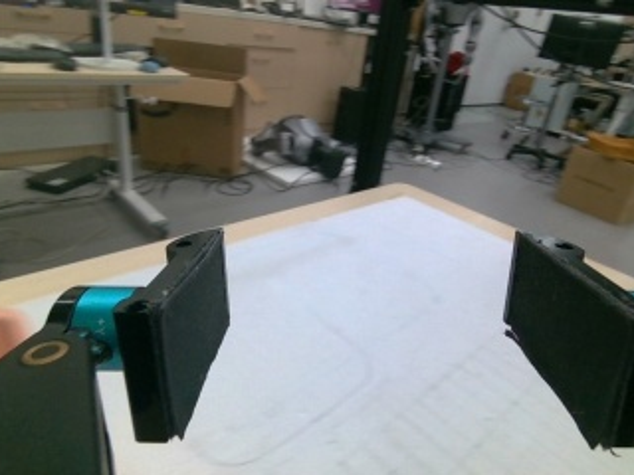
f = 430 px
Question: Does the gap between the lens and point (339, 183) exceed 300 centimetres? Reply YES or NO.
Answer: NO

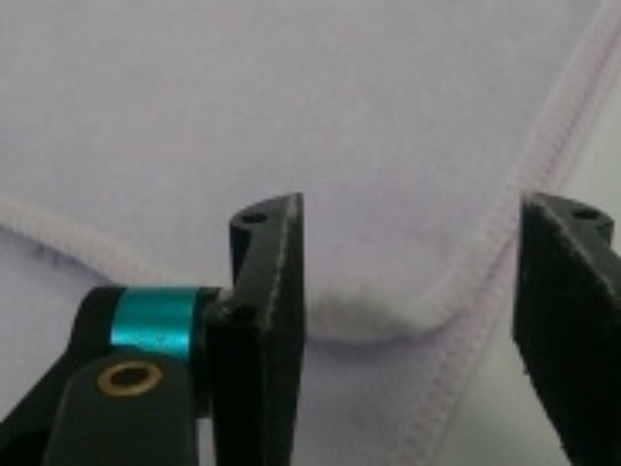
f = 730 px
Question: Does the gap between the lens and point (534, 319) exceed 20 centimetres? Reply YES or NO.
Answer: NO

